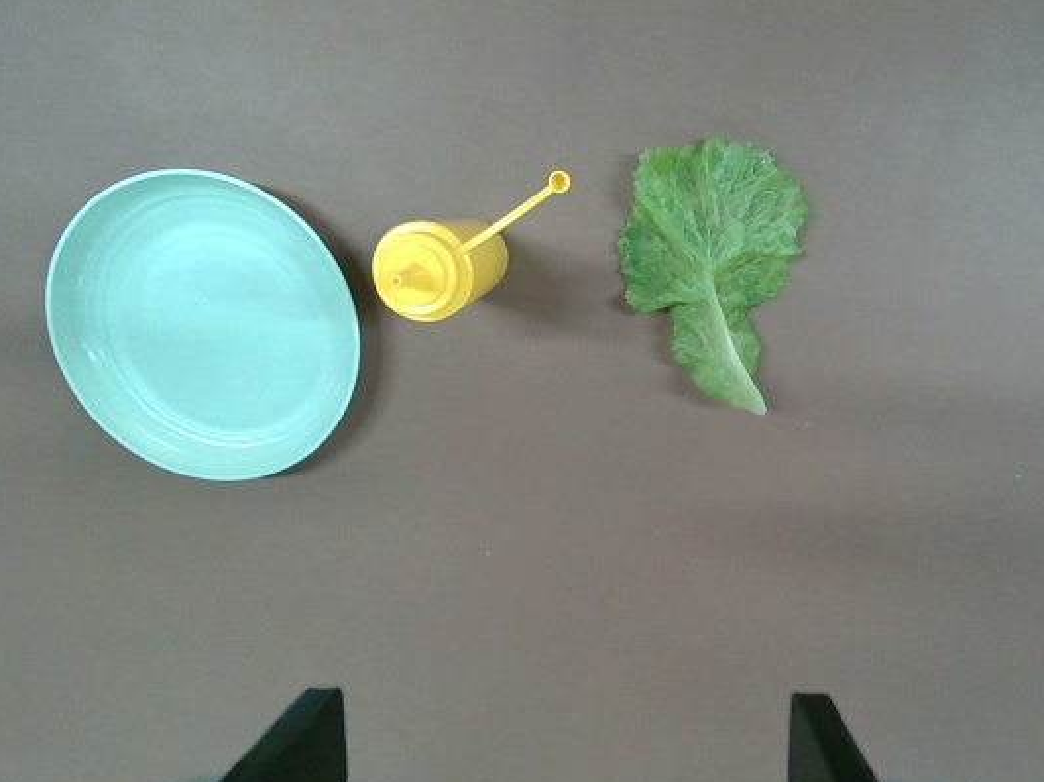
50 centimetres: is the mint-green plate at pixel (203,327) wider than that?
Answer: No
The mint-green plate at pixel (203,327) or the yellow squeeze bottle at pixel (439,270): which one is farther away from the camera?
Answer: mint-green plate
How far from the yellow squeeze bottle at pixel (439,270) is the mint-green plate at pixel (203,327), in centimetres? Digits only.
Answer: 24.3
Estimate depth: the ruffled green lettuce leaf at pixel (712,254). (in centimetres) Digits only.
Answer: 46.9
